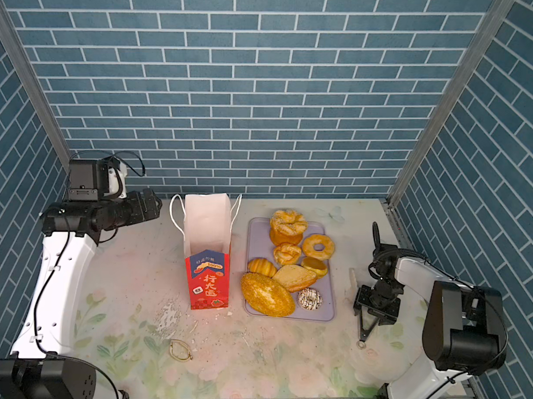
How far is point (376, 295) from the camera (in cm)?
80.7
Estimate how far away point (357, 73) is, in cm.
91.5
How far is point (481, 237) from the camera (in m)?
0.84
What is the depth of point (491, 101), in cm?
81.9
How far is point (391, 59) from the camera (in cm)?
88.7
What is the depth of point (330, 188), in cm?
125.3
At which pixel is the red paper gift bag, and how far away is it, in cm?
(207, 214), 94.4 cm
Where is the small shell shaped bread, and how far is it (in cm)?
(285, 253), 103.5 cm
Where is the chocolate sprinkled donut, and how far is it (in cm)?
(309, 299), 94.9 cm
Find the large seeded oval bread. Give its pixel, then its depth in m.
(262, 292), 0.911 m
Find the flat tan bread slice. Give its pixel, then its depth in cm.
(294, 278), 96.6 cm
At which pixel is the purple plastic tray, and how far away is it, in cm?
(259, 243), 111.6 cm
